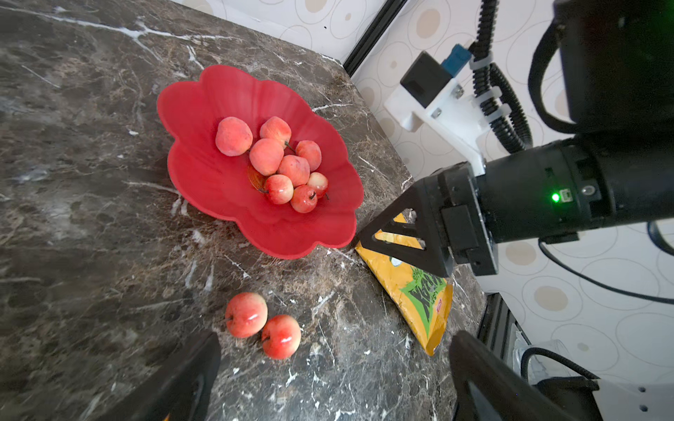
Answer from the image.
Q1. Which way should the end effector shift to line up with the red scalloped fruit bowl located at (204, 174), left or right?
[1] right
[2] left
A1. 2

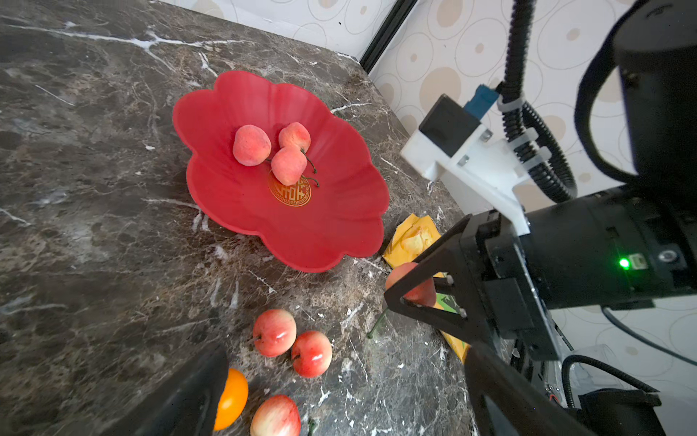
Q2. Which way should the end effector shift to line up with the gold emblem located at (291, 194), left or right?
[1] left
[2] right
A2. 1

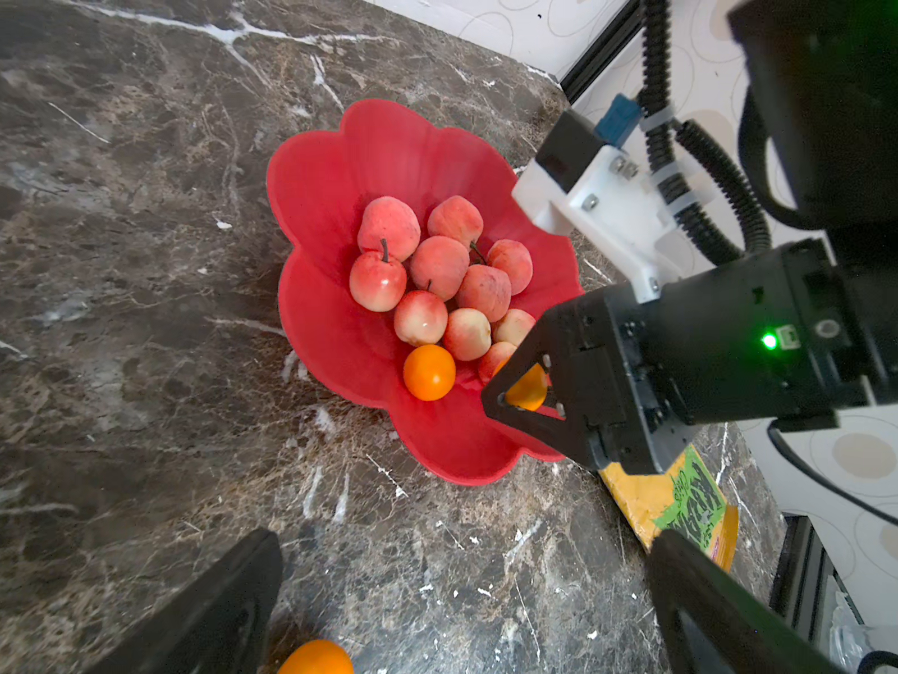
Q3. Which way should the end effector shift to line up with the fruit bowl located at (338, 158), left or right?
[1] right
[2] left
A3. 2

